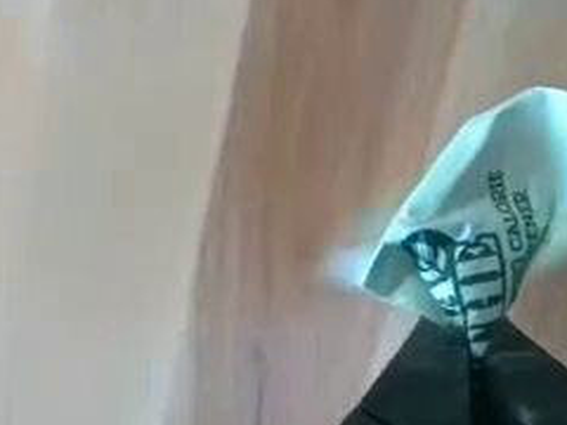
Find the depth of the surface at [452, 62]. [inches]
6
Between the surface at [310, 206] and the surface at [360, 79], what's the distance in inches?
1
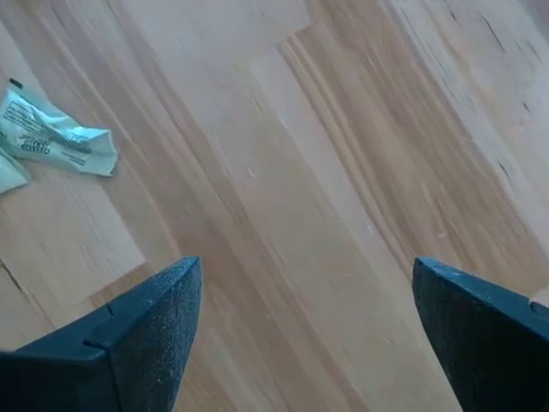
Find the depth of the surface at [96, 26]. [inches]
7
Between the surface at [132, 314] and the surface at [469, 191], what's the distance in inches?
7
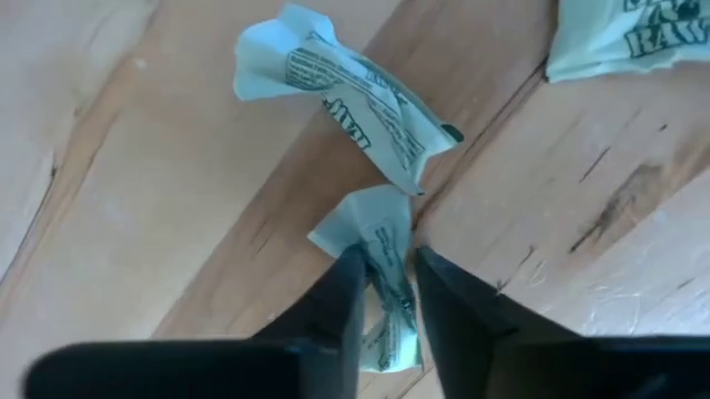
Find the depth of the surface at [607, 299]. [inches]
4
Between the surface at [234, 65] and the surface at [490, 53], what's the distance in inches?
2
